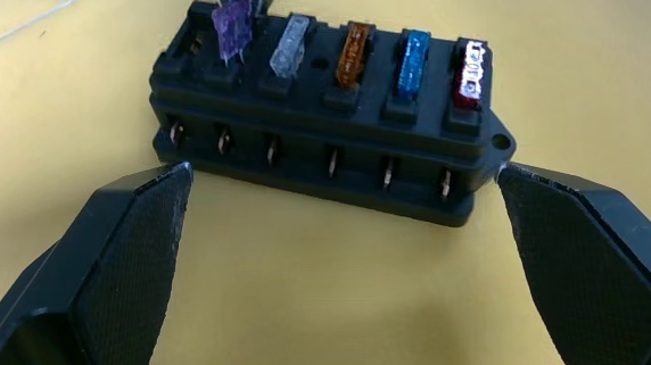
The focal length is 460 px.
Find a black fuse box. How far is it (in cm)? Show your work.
Position in the image: (367, 148)
Edge pixels: (154, 66), (514, 145)
Apparent span = √((514 - 154)² + (145 - 66)²) = 369 px
Real span ≈ 10.1 cm
Depth = focal length · real span / apparent span = 460 · 10.1 / 369 = 12.6 cm
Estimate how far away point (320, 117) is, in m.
0.12
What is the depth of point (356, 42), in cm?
12.7
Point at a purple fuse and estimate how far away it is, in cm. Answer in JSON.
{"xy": [232, 17], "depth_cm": 11.7}
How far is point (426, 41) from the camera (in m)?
0.13
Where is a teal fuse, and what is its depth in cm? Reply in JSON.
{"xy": [418, 41], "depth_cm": 12.7}
